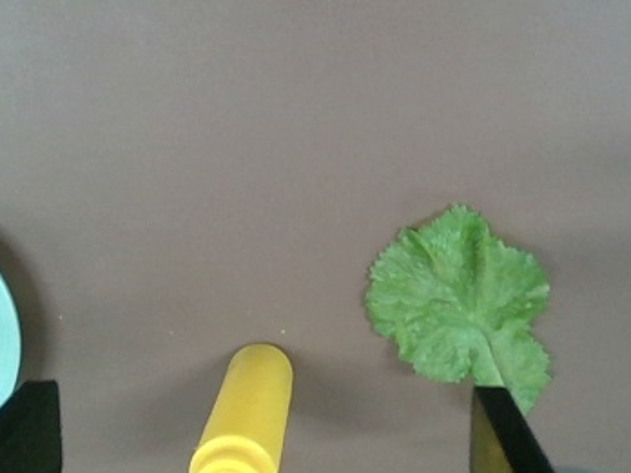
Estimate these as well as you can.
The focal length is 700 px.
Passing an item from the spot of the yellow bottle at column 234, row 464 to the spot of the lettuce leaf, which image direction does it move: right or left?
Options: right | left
right
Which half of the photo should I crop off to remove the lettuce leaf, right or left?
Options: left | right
right
